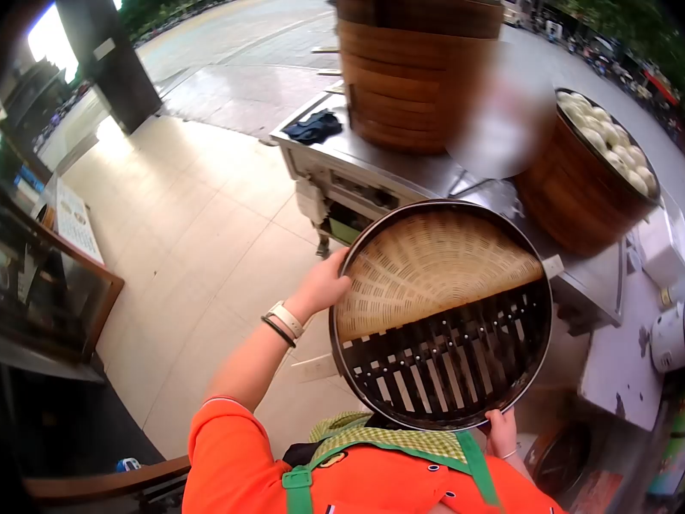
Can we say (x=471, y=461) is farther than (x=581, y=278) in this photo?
No

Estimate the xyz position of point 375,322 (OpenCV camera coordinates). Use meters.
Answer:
(0.053, 0.105, 0.414)

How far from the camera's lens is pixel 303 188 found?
900 mm

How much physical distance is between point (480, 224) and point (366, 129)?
439 millimetres

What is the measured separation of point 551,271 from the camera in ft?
1.41

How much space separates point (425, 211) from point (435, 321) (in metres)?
0.21

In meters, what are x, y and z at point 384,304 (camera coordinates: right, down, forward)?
(0.068, 0.078, 0.424)

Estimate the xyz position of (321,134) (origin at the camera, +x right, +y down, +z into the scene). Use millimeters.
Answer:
(-68, -366, 722)

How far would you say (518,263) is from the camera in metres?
0.40

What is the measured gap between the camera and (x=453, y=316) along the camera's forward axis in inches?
17.23

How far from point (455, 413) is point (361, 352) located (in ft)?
0.72

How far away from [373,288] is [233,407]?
0.959 ft

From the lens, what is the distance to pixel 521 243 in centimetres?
42.1

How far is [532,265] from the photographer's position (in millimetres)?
392

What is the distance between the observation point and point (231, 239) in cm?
156.8

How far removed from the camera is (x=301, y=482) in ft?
0.53

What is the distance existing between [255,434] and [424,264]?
0.38 m

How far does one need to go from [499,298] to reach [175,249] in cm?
190.7

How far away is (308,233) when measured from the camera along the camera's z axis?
5.041ft
